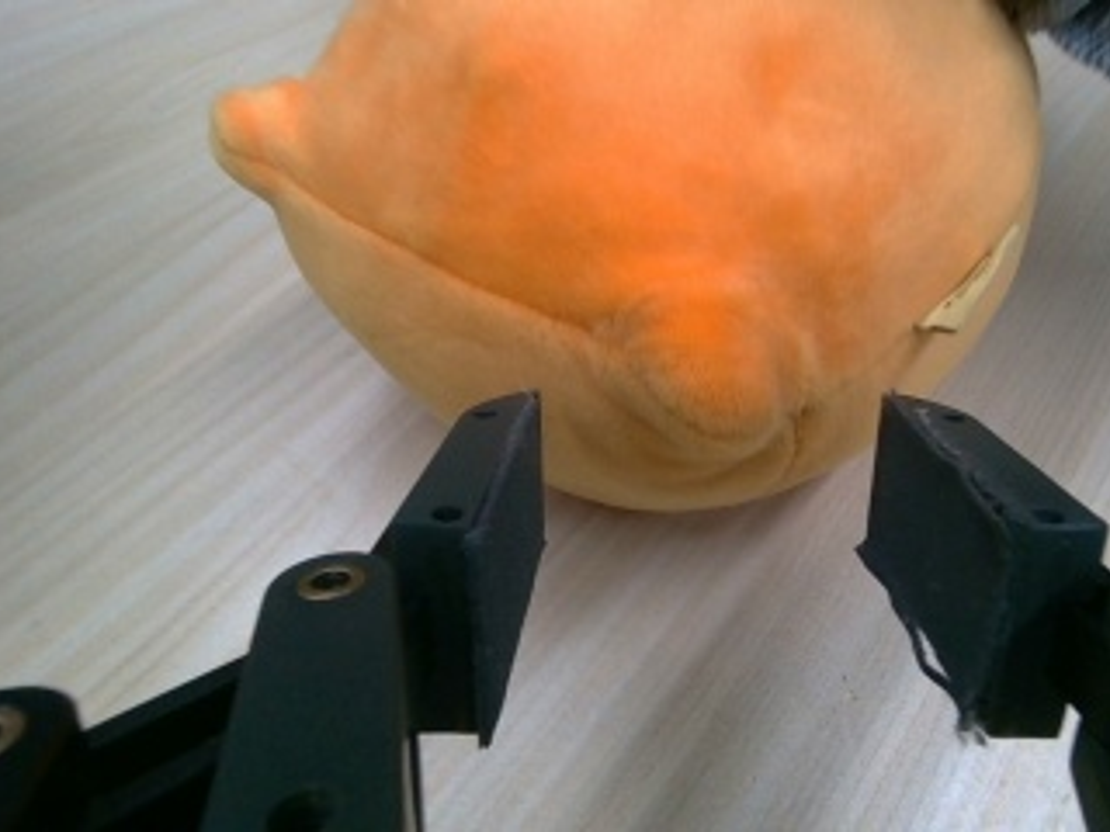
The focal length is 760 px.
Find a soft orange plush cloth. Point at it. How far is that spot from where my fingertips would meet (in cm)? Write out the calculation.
Where the fingertips would meet: at (709, 466), depth ≈ 11.4 cm
Soft orange plush cloth: at (636, 206), depth ≈ 11.3 cm
Ahead = object depth - fingertip depth = 11.3 - 11.4 = -0.1 cm
Right of the fingertips ≈ -1.1 cm
Down from the fingertips ≈ -3.9 cm
Straight-line distance = √(ahead² + right² + down²) = √((-0.1)² + (-1.1)² + (-3.9)²) = 4.1 cm
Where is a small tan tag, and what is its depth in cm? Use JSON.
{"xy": [948, 317], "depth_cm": 12.1}
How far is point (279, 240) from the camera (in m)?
0.209
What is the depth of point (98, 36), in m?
0.268
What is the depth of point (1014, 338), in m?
0.195
